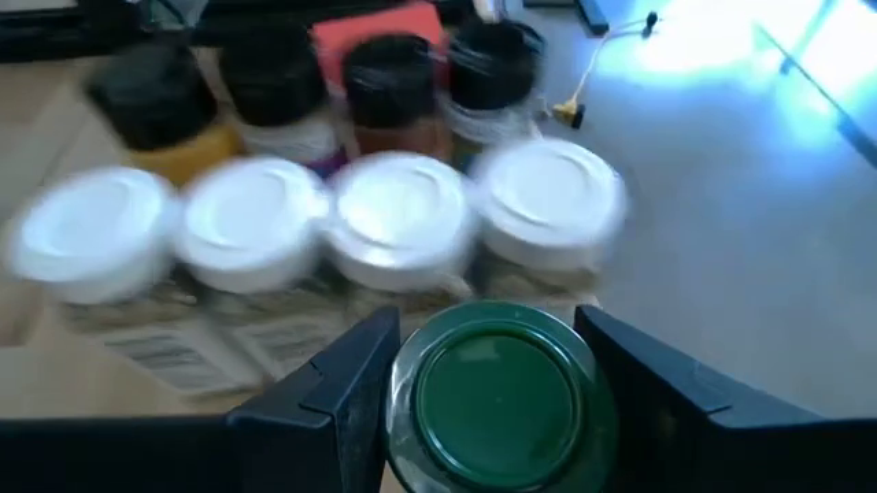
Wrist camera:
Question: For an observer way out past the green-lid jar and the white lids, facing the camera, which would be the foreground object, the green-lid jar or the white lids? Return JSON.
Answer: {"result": "the white lids"}

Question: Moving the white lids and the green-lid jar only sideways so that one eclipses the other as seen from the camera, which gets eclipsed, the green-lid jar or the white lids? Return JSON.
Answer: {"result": "the white lids"}

